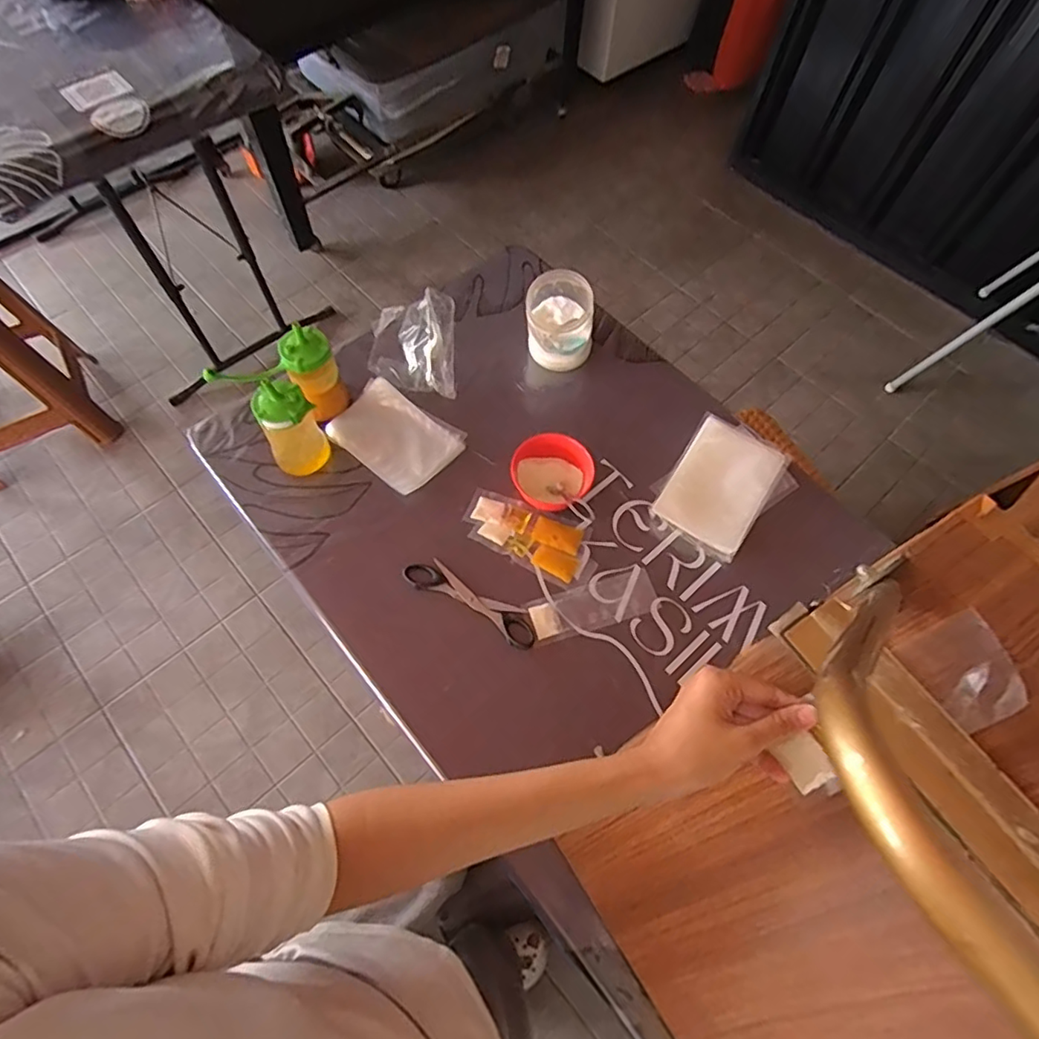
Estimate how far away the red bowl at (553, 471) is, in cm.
75.0
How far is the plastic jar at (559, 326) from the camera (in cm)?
82.2
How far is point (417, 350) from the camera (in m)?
0.838
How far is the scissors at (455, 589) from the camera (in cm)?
69.7
